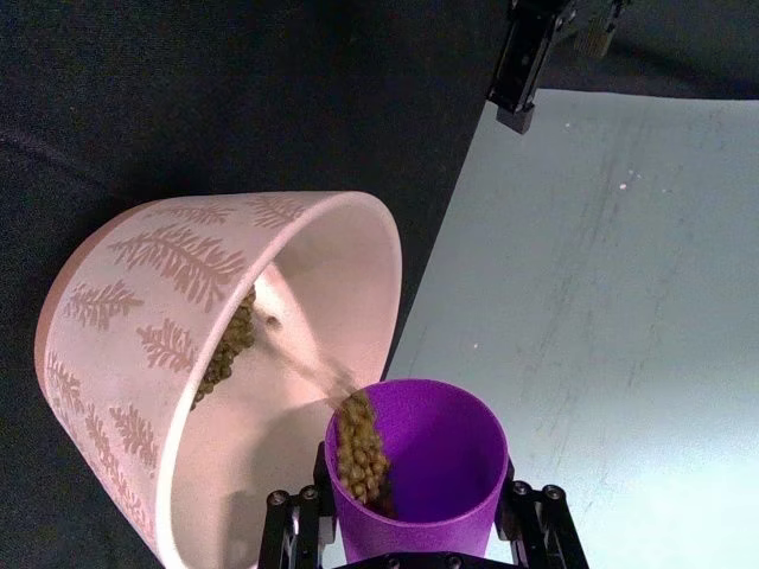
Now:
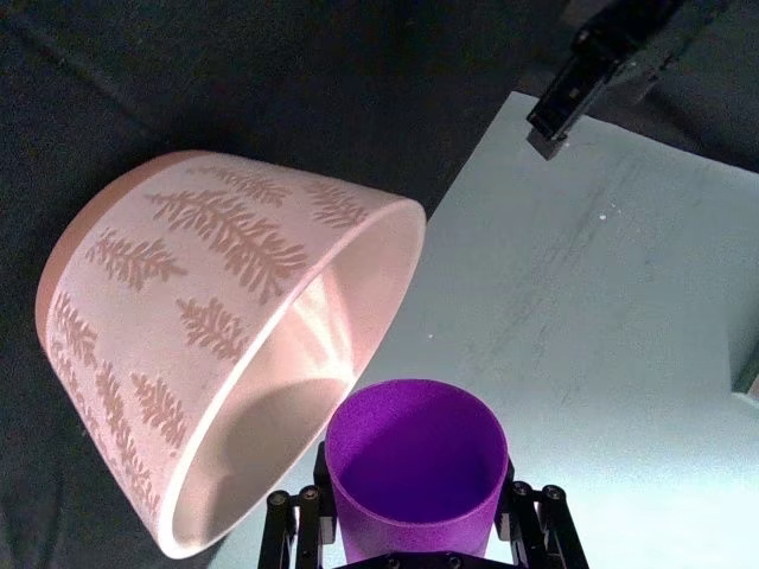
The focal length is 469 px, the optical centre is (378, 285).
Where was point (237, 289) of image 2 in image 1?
[186, 305]
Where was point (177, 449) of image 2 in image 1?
[154, 469]
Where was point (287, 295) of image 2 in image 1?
[229, 298]
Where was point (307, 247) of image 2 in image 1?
[245, 251]
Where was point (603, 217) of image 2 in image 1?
[623, 186]
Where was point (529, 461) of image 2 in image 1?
[609, 454]
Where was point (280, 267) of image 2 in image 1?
[221, 275]
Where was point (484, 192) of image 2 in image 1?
[496, 191]
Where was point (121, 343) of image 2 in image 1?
[98, 382]
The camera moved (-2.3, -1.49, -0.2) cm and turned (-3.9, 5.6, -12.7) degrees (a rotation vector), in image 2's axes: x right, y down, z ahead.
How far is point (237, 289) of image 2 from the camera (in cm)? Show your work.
Match in image 1: (186, 305)
Lens distortion: small
With the camera's turn undone = (186, 305) rotated by (3.9, -5.6, 12.7) degrees = (134, 223)
Shift in x = 134 - 237 = -103 px
Pixels from centre = 134 - 378 = -244 px
Depth = (focal length * move right - pixels from centre * move ahead) / shift = (469 * (-2.3) - (-244) * (-0.2)) / (-103) = (-1078.7 - 48.8) / (-103) = -1127.5 / (-103) = 10.9 cm
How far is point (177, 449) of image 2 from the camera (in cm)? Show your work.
Match in image 1: (154, 469)
Lens distortion: small
With the camera's turn undone = (154, 469) rotated by (3.9, -5.6, 12.7) degrees = (67, 382)
Shift in x = 67 - 177 = -110 px
Pixels from centre = 67 - 378 = -311 px
Depth = (focal length * move right - pixels from centre * move ahead) / shift = (469 * (-2.3) - (-311) * (-0.2)) / (-110) = (-1078.7 - 62.2) / (-110) = -1140.9 / (-110) = 10.4 cm
